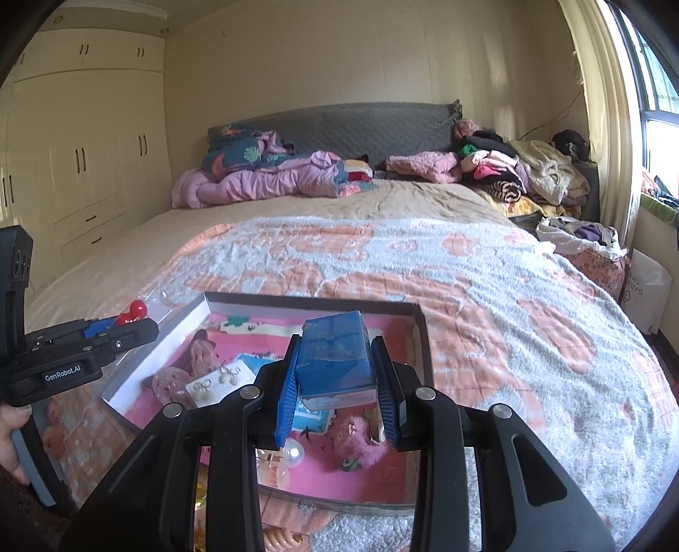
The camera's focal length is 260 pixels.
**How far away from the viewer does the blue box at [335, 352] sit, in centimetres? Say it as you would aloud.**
ten centimetres

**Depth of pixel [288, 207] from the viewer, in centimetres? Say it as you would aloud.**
one hundred eight centimetres

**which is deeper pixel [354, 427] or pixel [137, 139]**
pixel [137, 139]

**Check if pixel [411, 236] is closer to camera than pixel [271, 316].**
no

